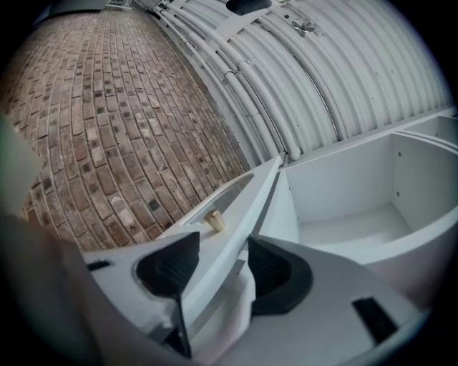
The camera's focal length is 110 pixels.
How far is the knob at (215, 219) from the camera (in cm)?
11.5
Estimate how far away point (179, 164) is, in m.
0.52
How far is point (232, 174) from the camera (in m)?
0.83
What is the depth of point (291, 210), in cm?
28.4
